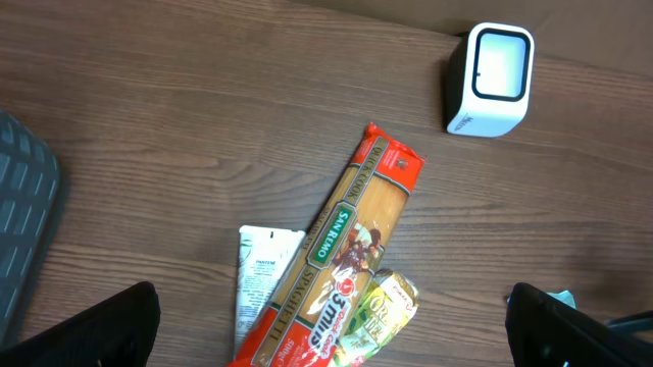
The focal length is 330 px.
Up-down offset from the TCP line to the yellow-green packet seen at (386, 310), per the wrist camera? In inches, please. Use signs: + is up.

-7.6

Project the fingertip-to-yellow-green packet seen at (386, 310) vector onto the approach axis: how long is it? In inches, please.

7.0

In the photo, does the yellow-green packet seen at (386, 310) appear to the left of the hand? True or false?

False.

